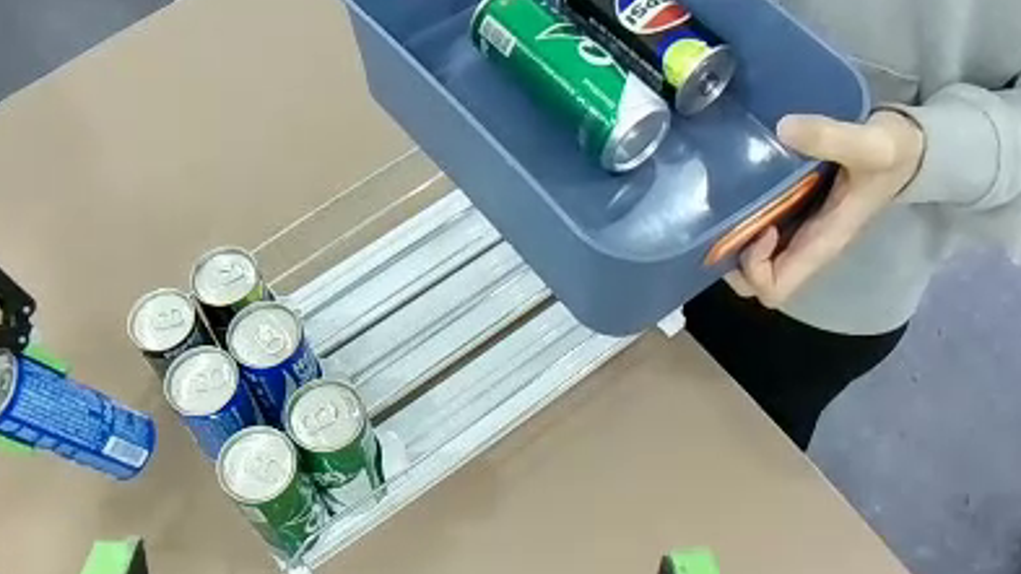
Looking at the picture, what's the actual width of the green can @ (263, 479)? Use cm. Something like 4.7 centimetres.
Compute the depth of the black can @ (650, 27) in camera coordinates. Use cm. 53.3 centimetres.
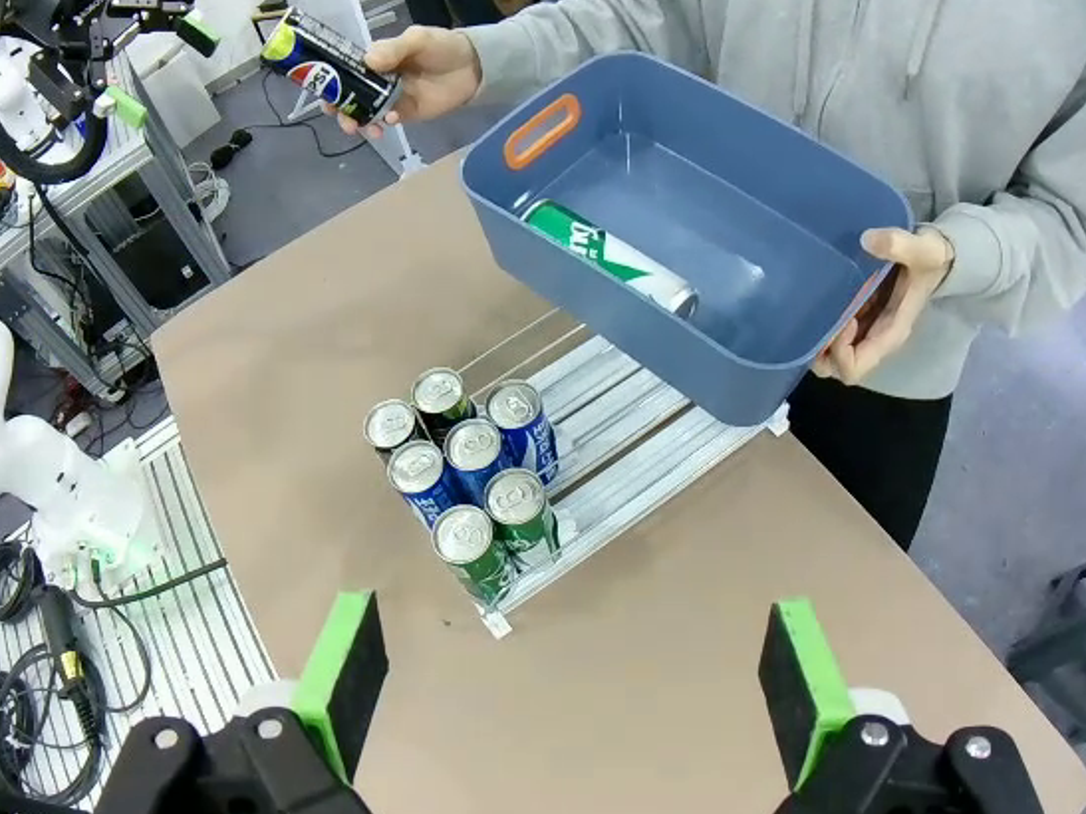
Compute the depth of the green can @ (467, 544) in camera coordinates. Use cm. 57.8 centimetres.
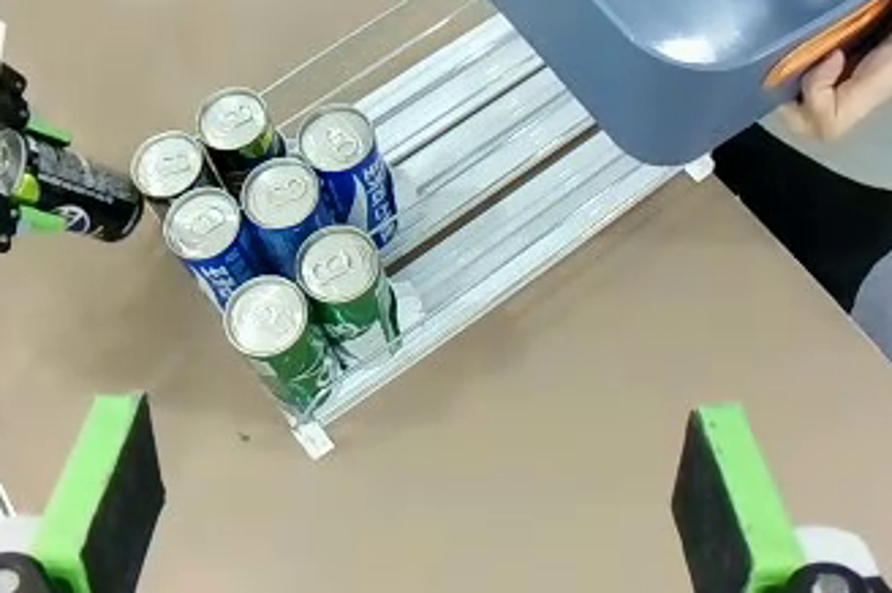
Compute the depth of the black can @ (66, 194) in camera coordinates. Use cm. 61.8 centimetres.
